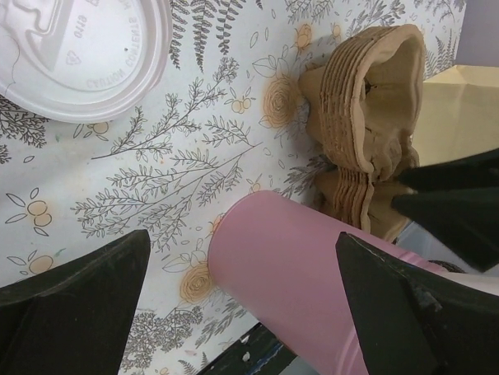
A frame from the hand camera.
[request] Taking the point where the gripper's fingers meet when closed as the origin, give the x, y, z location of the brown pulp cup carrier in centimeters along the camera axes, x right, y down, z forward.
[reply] (12.1, -11.0, 15.1)
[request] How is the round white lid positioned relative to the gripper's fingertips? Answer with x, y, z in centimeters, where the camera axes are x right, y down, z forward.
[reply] (-8.4, -8.7, 1.0)
